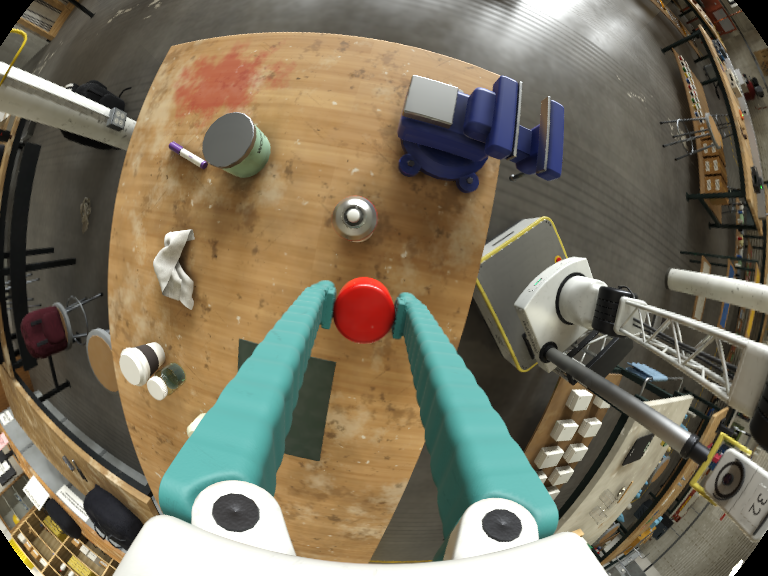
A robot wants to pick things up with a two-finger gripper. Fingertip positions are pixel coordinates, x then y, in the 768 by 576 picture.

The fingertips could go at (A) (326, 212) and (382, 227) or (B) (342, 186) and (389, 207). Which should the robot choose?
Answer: A

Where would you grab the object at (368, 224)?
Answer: [[327, 230], [382, 208]]

